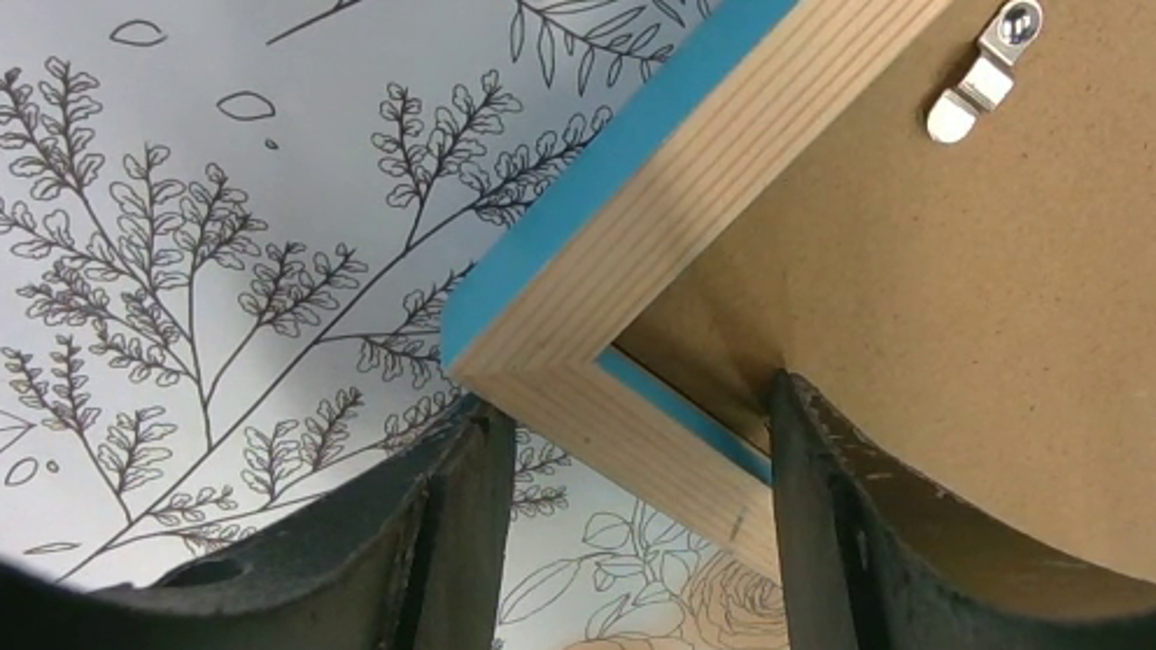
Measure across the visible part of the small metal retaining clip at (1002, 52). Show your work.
True size: about 2.3 cm
Opposite edges: (941, 142), (1036, 3)
Apparent size = sqrt((1036 - 941)^2 + (142 - 3)^2) = 168 px
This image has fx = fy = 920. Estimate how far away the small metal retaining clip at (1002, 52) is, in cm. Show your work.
Depth = focal length * true size / apparent size = 920 * 2.3 / 168 = 12.6 cm
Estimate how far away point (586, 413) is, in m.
0.132
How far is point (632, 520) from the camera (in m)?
0.171
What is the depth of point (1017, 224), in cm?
14.3
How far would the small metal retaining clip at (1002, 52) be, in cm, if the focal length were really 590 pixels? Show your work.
Depth = focal length * true size / apparent size = 590 * 2.3 / 168 = 8.1 cm
